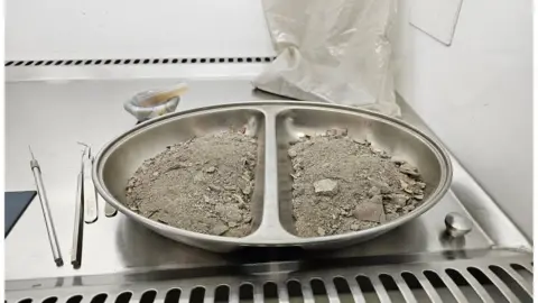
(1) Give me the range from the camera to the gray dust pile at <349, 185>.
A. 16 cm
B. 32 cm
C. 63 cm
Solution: C.
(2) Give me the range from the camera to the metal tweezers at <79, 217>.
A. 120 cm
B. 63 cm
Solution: B.
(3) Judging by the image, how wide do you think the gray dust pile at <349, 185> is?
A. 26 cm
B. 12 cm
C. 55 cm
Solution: B.
